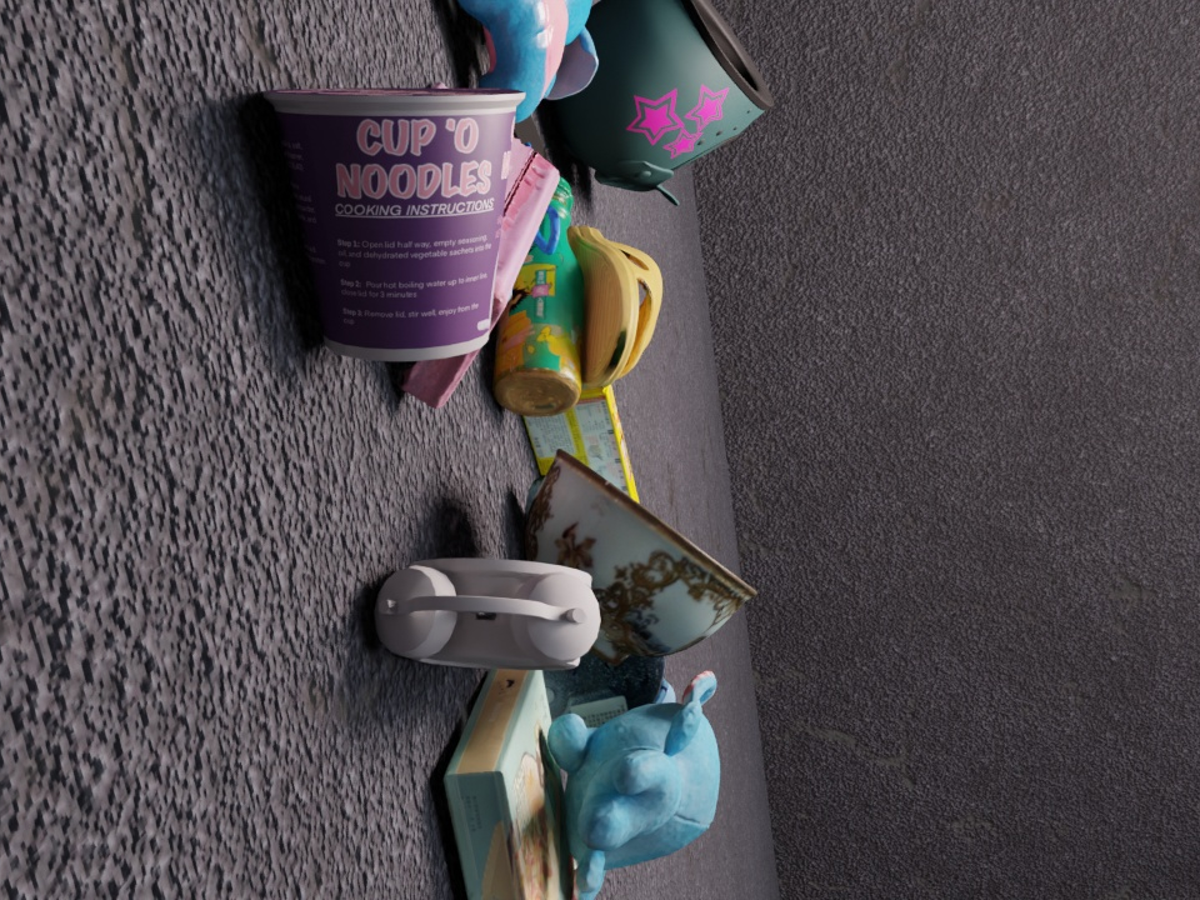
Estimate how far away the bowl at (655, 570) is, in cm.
74.8
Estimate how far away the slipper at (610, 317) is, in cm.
97.9
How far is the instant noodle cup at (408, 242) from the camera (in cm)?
56.9
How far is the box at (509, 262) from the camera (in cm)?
73.3
